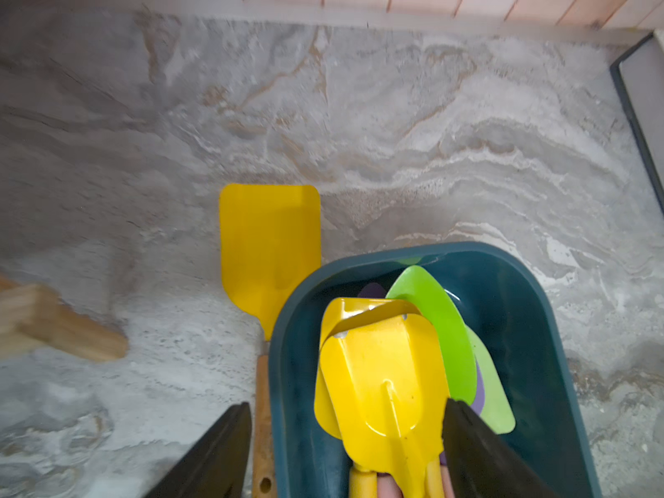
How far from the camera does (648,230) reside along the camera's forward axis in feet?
0.828

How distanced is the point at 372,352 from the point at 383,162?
14.8 cm

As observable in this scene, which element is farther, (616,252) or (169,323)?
(616,252)

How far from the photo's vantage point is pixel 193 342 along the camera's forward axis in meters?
0.188

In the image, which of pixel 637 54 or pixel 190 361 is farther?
pixel 637 54

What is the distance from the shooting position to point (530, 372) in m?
0.172

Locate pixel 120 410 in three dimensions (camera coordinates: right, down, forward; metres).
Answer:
(-0.129, 0.093, 0.176)

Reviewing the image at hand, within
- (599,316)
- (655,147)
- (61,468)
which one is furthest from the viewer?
(655,147)

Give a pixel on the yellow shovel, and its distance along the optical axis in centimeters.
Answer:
[382,380], 14.3 centimeters

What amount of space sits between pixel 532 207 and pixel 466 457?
23.7 cm

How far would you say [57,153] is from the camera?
0.203m

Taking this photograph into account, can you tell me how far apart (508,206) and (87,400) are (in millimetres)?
333

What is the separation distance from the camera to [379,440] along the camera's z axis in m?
0.139

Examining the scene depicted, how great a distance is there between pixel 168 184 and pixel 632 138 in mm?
436

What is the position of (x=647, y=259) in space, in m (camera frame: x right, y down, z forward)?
(0.298, 0.009, 0.246)

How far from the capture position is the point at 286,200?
0.197 metres

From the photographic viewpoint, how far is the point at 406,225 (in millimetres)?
223

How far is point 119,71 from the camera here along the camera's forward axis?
0.722ft
